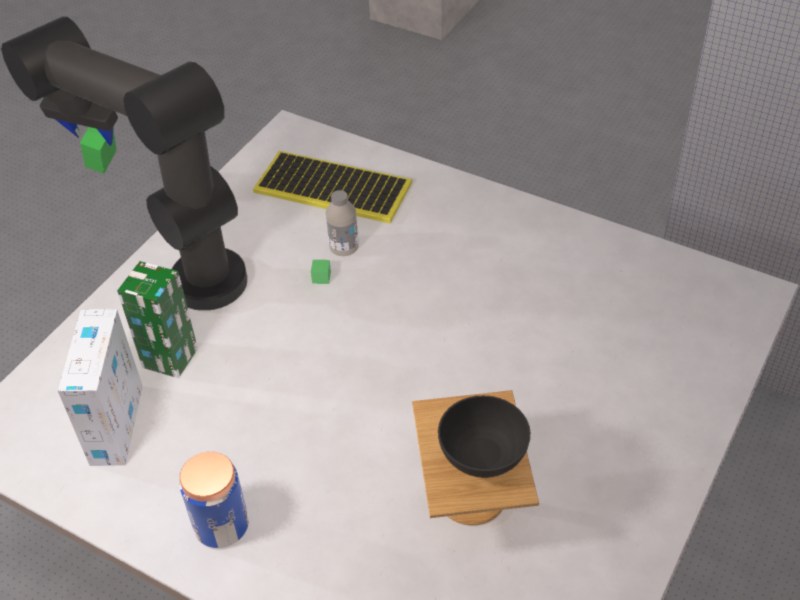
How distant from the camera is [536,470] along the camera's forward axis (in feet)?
5.63

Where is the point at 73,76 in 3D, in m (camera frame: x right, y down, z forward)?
(-0.544, -0.373, 1.780)

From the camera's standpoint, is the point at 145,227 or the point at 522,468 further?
the point at 145,227

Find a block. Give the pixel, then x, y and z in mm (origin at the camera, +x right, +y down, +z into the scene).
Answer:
(320, 271), at (-148, -53, 1992)

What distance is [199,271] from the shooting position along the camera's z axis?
6.362 ft

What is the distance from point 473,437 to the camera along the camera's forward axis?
1.61 m

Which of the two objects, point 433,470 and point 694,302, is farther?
point 694,302

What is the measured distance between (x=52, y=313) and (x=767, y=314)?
6.632ft

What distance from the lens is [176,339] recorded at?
5.982 ft

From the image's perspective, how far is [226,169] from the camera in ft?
7.39

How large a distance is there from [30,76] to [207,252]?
1.378 feet

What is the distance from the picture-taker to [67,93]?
6.245 feet

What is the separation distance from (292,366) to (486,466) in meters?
0.46

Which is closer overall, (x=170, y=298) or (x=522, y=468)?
(x=522, y=468)

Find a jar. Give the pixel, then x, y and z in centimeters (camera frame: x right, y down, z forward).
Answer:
[214, 499], at (-26.8, 28.8, 154.2)

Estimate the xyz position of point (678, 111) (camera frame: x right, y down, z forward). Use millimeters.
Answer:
(946, -640, 3627)

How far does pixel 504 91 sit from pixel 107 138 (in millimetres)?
1968

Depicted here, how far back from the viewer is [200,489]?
1540 mm

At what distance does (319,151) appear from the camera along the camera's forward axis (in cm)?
228.4
